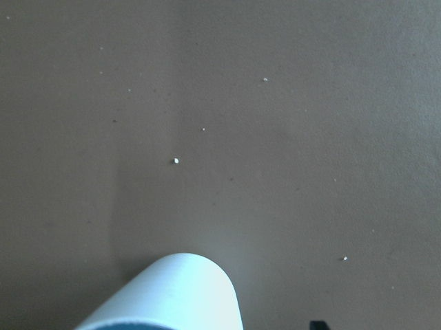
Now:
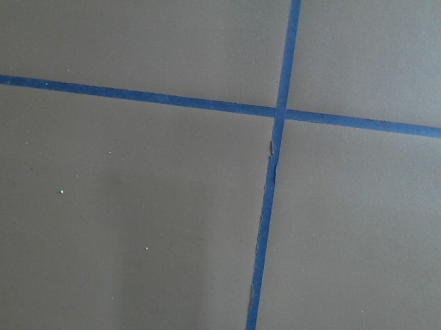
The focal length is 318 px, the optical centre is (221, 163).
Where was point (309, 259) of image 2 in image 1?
out of view
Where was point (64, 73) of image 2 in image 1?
out of view
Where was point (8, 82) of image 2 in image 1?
out of view
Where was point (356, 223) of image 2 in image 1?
out of view
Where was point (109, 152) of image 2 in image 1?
[265, 79]
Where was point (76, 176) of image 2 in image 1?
[203, 130]
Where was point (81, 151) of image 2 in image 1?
[209, 81]
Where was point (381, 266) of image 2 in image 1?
out of view
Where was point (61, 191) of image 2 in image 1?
[175, 160]
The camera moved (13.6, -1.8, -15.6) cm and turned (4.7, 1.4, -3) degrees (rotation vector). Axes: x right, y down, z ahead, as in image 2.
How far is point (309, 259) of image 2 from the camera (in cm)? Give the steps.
Same point in image 1: out of view, so can't triangulate
Estimated depth ≈ 32.1 cm
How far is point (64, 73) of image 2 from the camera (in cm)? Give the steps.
Same point in image 1: out of view, so can't triangulate
Estimated depth ≈ 33.1 cm
